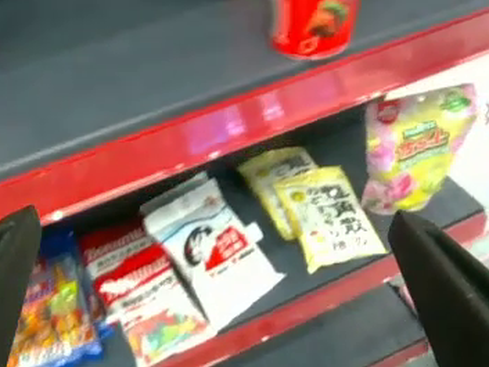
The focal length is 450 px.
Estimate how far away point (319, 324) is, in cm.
108.0
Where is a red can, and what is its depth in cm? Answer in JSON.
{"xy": [315, 10], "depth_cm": 32.9}
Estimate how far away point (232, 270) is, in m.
0.692
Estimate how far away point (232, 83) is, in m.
0.345
